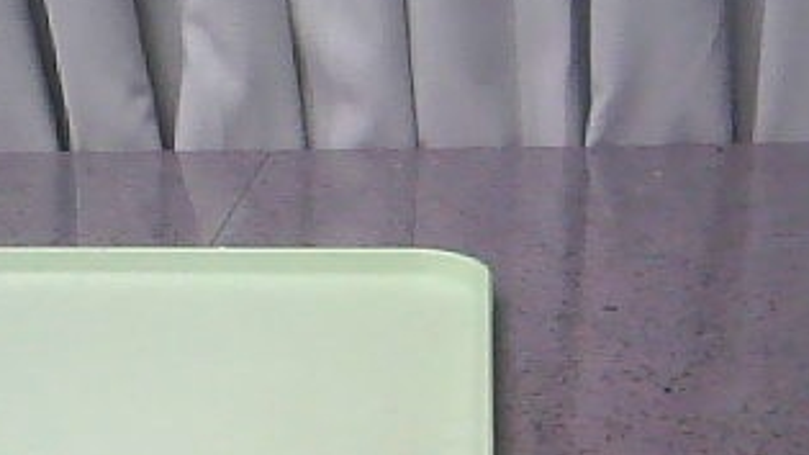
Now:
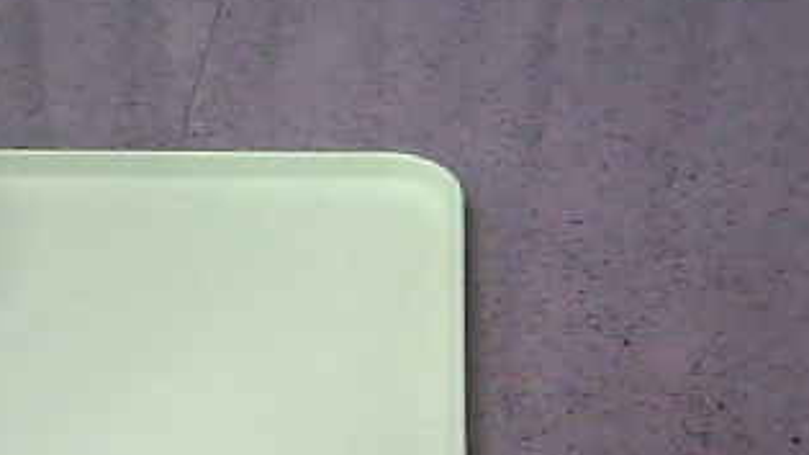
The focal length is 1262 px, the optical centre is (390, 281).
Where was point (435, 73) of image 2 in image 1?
[464, 216]
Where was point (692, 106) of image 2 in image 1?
[726, 237]
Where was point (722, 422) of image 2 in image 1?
[784, 445]
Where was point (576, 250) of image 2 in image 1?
[613, 327]
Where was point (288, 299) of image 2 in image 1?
[308, 354]
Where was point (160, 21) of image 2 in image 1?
[193, 186]
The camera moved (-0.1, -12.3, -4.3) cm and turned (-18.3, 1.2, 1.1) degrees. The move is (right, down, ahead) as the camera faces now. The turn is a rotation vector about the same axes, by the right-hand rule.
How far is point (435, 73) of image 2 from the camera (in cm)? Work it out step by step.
Match in image 1: (464, 216)
Lens distortion: small
Without the rotation = (464, 216) rotated by (18.3, -1.2, -1.1) degrees = (436, -211)
Disparity in y = -211 - 73 = -284 px
Pixels from centre = -211 - 281 = -492 px
Depth = (focal length * move down - pixels from centre * move ahead) / disparity = (1262 * (-12.3) - (-492) * (-4.3)) / (-284) = (-15522.6 - 2115.6) / (-284) = -17638.2 / (-284) = 62.1 cm
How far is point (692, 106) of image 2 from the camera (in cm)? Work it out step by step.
Match in image 1: (726, 237)
Lens distortion: small
Without the rotation = (726, 237) rotated by (18.3, -1.2, -1.1) degrees = (714, -191)
Disparity in y = -191 - 106 = -297 px
Pixels from centre = -191 - 281 = -472 px
Depth = (focal length * move down - pixels from centre * move ahead) / disparity = (1262 * (-12.3) - (-472) * (-4.3)) / (-297) = (-15522.6 - 2029.6) / (-297) = -17552.2 / (-297) = 59.1 cm
